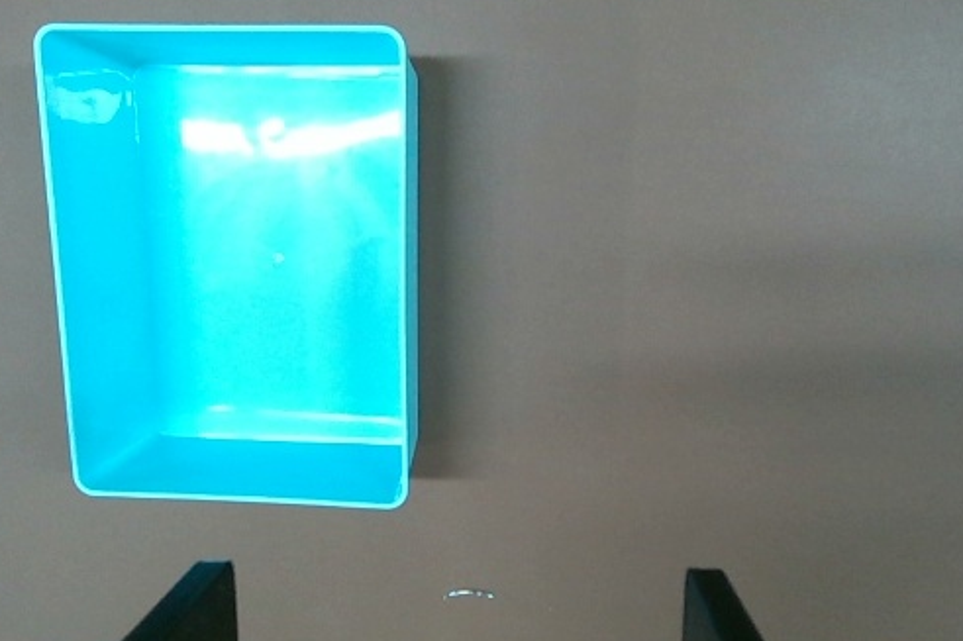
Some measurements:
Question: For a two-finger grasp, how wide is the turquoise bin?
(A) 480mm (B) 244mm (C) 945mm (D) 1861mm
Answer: (B) 244mm

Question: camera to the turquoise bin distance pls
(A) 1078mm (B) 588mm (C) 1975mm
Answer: (B) 588mm

